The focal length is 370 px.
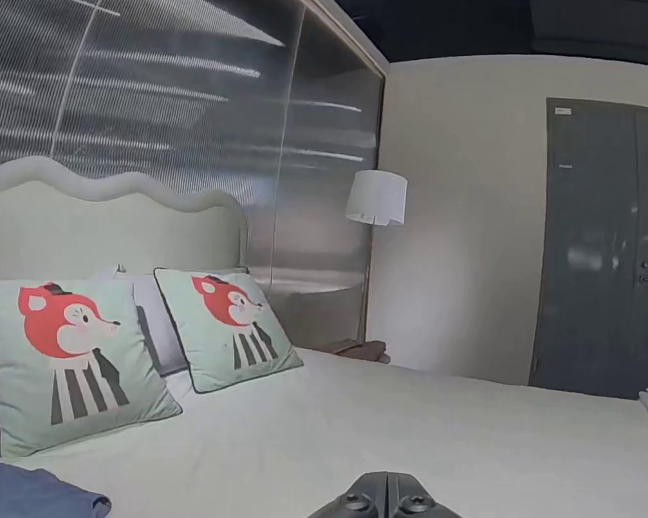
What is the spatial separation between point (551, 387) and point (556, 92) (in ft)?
7.609

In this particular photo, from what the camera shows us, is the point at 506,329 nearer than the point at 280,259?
No

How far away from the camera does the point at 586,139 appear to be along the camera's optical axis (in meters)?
2.183

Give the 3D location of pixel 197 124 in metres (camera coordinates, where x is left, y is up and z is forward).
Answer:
(0.573, 0.604, 1.538)

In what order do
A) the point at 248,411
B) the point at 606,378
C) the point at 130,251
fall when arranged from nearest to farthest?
1. the point at 248,411
2. the point at 130,251
3. the point at 606,378

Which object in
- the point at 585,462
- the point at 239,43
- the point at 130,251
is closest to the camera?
the point at 585,462

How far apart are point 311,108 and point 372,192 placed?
689mm

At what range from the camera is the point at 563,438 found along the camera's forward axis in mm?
608

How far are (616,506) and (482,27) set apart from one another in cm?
351.0

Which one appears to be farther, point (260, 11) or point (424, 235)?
point (424, 235)

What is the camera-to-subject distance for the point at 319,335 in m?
2.406

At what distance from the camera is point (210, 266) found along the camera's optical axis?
5.036 ft

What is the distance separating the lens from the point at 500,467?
20.63 inches

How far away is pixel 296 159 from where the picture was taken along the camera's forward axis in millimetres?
2171

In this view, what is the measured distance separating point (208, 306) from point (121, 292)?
27.8cm

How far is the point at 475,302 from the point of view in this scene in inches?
100.81

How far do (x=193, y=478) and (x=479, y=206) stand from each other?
2.630 metres

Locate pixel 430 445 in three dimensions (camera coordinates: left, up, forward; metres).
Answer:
(-0.201, -0.365, 0.629)

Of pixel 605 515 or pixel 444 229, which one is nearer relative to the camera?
pixel 605 515

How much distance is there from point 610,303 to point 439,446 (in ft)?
7.453

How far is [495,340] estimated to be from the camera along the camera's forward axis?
2.460m

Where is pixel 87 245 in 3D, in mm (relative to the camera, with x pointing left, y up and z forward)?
(788, 74, 1078)

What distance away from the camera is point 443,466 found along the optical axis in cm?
54.7
